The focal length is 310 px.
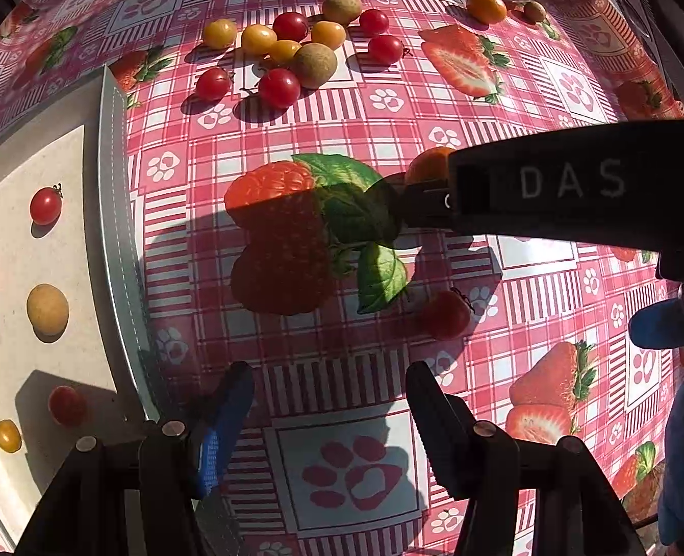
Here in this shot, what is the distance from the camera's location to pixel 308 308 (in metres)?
0.142

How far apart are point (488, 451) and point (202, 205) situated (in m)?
0.153

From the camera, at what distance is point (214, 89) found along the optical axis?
13.9 cm

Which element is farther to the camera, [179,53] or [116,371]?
[179,53]

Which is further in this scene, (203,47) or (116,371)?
(203,47)

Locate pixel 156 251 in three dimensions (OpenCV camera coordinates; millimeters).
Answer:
(-92, -14, 137)

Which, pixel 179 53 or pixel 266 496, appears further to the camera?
pixel 179 53

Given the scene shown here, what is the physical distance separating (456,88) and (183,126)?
17.1 cm

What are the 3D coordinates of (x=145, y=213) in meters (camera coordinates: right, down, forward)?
(-0.101, -0.034, 0.138)

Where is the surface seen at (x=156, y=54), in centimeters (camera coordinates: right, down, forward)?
(-12.9, -16.1, 15.3)

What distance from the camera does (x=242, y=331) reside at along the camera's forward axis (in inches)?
5.39

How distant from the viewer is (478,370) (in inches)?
5.79

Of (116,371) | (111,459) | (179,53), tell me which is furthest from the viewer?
(179,53)

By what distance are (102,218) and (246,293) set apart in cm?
7.4

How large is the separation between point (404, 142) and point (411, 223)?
0.062 m

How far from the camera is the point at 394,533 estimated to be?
129 millimetres

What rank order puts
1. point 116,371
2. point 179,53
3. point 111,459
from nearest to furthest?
1. point 111,459
2. point 116,371
3. point 179,53

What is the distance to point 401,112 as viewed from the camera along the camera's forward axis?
0.534 feet

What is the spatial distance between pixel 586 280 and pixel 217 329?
224 mm

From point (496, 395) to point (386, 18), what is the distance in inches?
9.54

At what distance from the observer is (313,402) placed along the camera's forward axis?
0.448ft

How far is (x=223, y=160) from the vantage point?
147 mm

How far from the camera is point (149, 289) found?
5.29 inches
